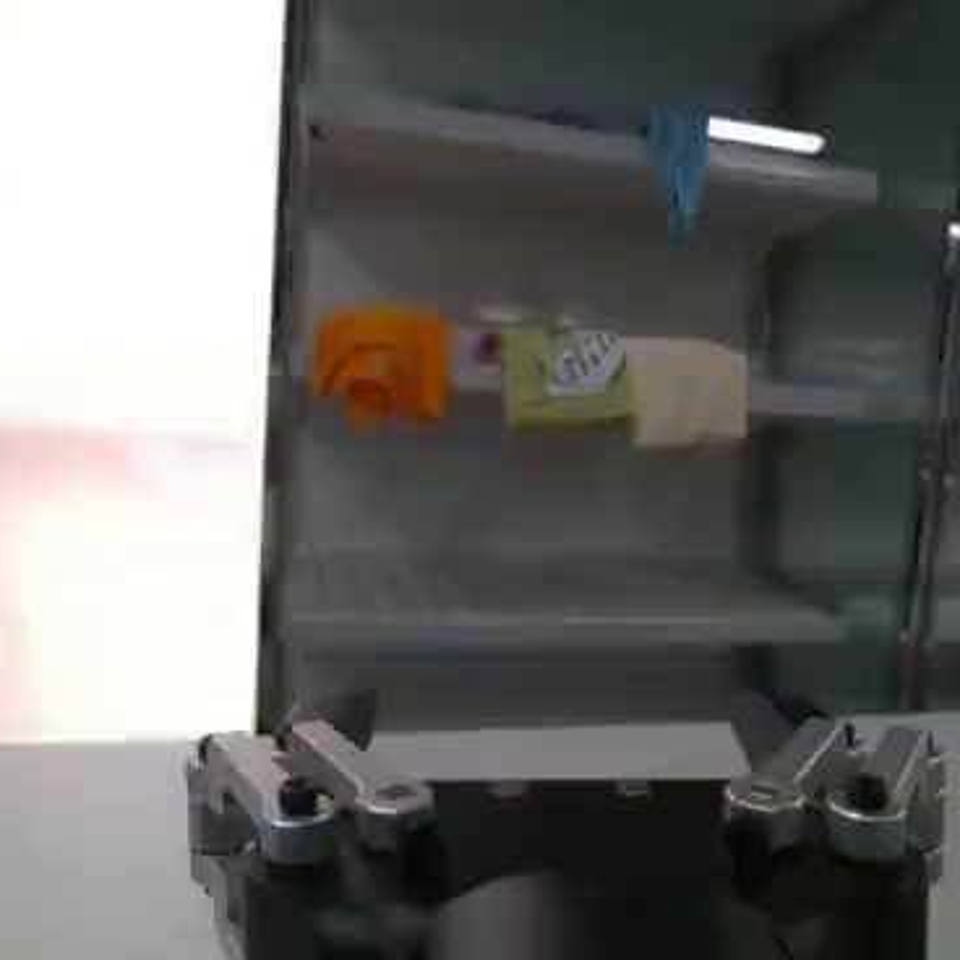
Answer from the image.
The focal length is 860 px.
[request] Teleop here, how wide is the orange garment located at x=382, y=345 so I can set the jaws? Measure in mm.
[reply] ~172 millimetres.
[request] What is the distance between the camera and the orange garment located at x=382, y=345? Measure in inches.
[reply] ~44.6 inches.
